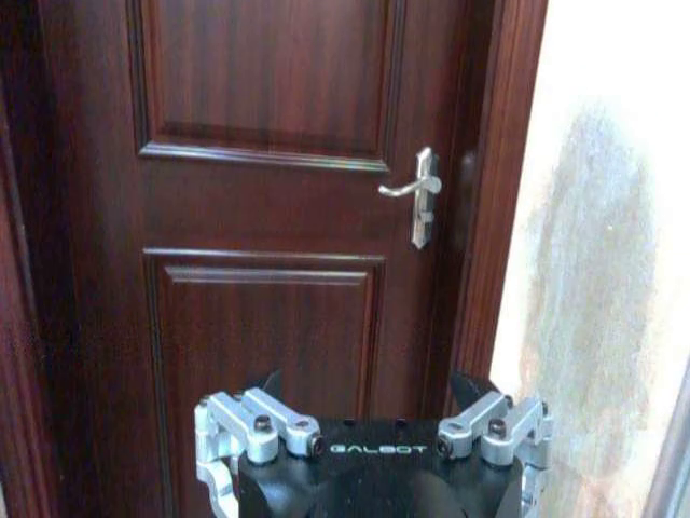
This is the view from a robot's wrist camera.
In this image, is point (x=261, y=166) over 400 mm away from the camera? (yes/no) yes
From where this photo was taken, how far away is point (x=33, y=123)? roughly 548 mm
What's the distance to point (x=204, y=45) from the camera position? roughly 609 mm
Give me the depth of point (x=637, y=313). roughly 743 mm
